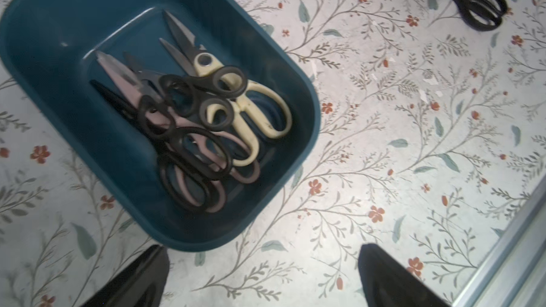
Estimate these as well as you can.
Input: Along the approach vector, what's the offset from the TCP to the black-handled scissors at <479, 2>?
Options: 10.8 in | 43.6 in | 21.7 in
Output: 10.8 in
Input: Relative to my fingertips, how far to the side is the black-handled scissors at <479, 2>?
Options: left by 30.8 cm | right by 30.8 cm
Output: right by 30.8 cm
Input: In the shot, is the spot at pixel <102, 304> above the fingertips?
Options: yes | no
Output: no
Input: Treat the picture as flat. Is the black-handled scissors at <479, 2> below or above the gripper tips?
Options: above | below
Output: above
